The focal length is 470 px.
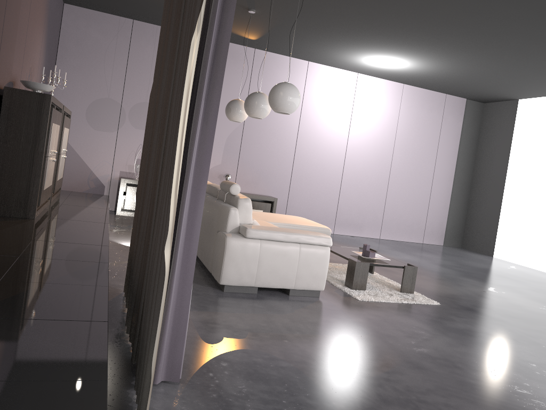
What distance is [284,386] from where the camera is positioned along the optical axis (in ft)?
7.49

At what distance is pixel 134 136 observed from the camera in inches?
294

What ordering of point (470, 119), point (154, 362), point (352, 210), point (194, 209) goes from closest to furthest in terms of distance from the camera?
point (154, 362), point (194, 209), point (352, 210), point (470, 119)

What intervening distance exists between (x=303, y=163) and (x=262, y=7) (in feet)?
10.6

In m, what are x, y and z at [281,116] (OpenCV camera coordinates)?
(0.14, -1.13, 8.25)

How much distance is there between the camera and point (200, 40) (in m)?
2.44

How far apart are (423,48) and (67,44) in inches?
205

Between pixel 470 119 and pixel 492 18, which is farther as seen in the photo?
pixel 470 119

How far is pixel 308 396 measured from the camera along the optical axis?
2.21 meters

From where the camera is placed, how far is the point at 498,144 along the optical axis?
9194 millimetres

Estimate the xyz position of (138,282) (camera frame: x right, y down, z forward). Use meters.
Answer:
(-0.71, 0.53, 2.49)

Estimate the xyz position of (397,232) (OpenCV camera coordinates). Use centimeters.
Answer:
(243, 99, 920)

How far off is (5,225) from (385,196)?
22.6ft

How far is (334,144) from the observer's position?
8622mm

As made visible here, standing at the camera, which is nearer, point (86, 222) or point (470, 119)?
point (86, 222)

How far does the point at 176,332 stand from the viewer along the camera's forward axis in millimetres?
2112

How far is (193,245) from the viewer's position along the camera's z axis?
2.10 metres

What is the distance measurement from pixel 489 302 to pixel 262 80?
501 cm

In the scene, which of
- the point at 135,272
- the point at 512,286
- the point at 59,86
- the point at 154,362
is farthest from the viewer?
the point at 59,86

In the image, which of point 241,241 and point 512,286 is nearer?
point 241,241

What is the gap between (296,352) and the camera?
8.98ft

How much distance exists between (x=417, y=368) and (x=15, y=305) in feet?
7.10

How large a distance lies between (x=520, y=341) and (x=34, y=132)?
4.26m
